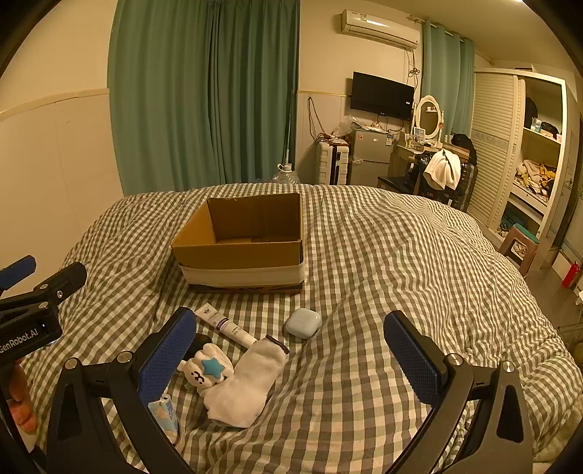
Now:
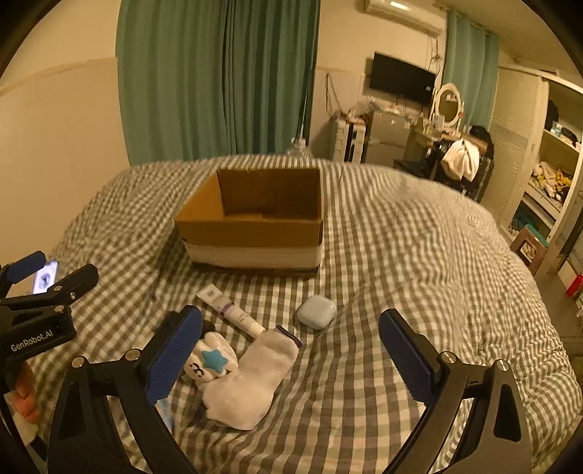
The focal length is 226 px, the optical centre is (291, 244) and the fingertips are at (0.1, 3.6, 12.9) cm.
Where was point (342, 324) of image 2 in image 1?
[324, 330]
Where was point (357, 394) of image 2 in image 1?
[335, 386]
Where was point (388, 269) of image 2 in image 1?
[366, 280]
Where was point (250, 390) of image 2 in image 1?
[244, 392]
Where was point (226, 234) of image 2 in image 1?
[218, 257]
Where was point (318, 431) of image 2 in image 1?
[300, 418]
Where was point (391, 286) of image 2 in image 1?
[368, 294]
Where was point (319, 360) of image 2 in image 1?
[305, 363]
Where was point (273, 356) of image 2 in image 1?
[263, 361]
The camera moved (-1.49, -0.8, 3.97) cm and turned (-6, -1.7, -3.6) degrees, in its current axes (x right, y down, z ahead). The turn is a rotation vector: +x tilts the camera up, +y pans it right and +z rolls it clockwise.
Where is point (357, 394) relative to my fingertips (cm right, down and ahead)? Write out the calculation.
In image 1: (335, 386)
Lens distortion: too large to triangulate
Depth: about 15.7 cm
Right of the camera: about 5.8 cm
Down from the camera: about 13.0 cm
Offset = (right, down, depth) - fingertips = (5.8, 13.0, 15.7) - (0.1, 3.6, 12.9) = (5.7, 9.4, 2.8) cm
Is that point where the fingertips would close? no
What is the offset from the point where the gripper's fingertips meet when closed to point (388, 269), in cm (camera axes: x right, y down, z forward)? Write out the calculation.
In image 1: (366, 280)
Lens distortion: too large to triangulate
Depth: about 31.8 cm
Right of the camera: about 14.8 cm
Down from the camera: about 3.8 cm
Offset = (right, down, depth) - fingertips = (14.8, 3.8, 31.8) - (0.1, 3.6, 12.9) = (14.7, 0.2, 18.9) cm
Is that point where the fingertips would close? no
